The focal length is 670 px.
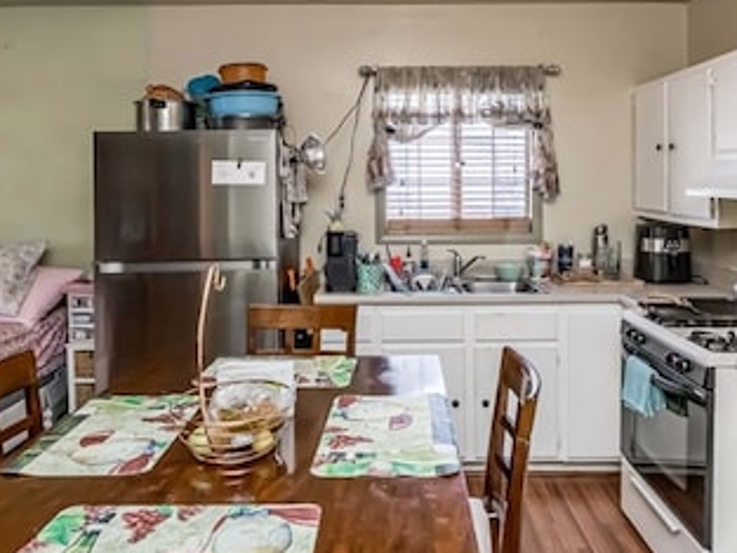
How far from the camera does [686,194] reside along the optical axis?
3100 millimetres

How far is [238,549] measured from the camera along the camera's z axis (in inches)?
44.9

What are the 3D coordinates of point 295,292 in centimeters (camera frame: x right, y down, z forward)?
(-38, 7, 355)

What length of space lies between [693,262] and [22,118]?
405 centimetres

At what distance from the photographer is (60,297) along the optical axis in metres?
3.80

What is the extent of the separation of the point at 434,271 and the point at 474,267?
242 mm

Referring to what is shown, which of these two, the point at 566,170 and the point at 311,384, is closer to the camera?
the point at 311,384

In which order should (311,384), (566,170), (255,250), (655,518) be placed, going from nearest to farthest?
(311,384)
(655,518)
(255,250)
(566,170)

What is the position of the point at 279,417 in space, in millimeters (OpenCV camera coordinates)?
(-206, 320, 1590)

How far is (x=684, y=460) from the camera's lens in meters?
2.46

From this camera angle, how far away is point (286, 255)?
3515 millimetres

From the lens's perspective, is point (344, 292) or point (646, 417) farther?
point (344, 292)

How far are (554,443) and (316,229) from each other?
1.78 metres

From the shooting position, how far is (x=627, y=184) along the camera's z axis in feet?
12.9

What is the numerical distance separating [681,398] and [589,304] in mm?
969

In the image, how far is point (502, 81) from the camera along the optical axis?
3.79 meters

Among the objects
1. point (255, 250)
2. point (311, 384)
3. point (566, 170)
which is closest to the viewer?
point (311, 384)

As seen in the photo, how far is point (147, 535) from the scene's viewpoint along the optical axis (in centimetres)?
118

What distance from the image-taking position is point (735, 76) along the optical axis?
263 cm

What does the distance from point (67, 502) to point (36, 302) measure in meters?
2.67

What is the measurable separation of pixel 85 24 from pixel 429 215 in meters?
2.38

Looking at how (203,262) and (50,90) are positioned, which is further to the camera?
(50,90)

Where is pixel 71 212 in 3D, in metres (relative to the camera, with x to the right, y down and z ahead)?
(-1.81, -0.40, 4.09)
